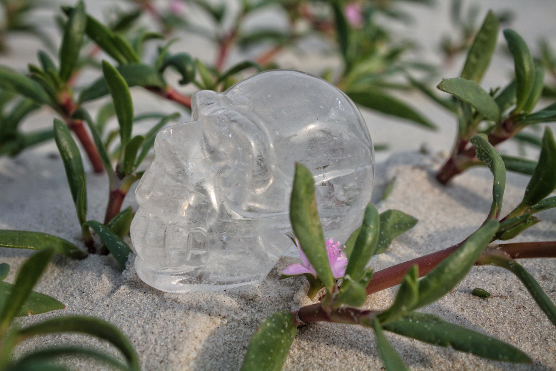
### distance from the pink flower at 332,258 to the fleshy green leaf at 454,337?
approx. 2.8 cm

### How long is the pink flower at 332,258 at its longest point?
approx. 1.4 cm

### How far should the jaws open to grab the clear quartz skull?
approx. 3.7 cm

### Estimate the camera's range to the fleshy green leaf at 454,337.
approx. 10.8 cm

